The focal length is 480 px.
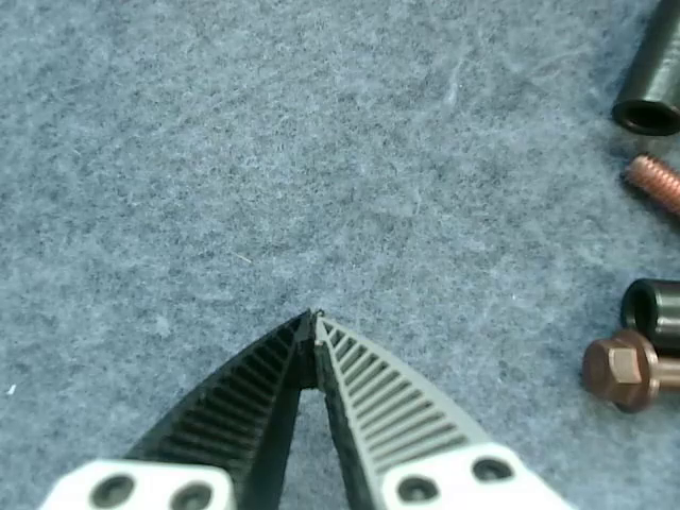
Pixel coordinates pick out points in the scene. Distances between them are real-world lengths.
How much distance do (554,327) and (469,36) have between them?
8.6 cm

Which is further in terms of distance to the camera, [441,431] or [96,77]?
[96,77]

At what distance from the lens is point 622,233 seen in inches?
5.12

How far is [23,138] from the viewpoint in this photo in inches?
5.99

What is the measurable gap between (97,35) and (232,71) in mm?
47

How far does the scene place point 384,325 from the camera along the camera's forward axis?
134mm

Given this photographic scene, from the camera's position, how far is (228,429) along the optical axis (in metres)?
0.086

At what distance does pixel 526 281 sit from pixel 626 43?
0.240 ft

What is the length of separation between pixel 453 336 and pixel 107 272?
103mm

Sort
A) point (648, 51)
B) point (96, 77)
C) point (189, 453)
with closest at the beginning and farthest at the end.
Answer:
point (189, 453), point (648, 51), point (96, 77)

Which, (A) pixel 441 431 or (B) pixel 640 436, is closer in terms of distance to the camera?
(A) pixel 441 431

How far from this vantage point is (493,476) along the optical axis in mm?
74

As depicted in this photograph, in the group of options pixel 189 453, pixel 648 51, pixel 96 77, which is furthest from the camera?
pixel 96 77

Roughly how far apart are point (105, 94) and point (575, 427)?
0.548 ft

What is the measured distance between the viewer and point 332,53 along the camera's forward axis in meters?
0.143

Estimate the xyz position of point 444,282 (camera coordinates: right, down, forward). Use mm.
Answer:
(29, 8, 133)

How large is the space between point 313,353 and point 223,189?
0.058 meters

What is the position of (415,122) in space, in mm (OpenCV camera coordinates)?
(22, -38, 139)

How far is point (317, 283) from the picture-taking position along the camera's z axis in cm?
13.7

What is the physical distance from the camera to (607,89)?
13.4 cm

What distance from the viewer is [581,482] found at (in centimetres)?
12.5

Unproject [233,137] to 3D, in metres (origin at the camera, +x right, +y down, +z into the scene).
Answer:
(-0.032, -0.035, 0.144)

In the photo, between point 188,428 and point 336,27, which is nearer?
point 188,428
